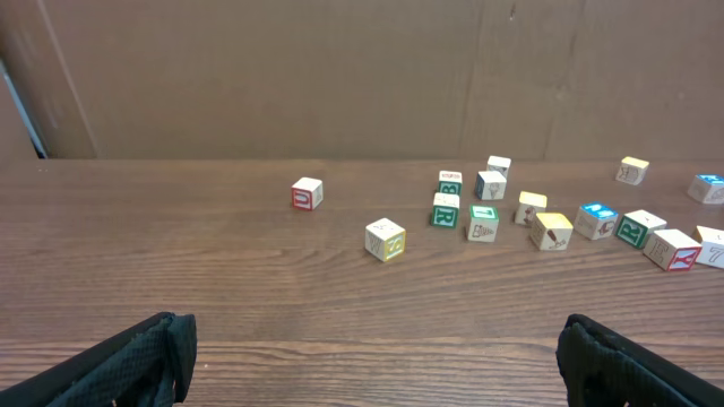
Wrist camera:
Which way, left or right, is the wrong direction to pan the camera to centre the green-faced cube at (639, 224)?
left
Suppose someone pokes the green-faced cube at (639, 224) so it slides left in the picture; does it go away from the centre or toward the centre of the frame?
toward the centre
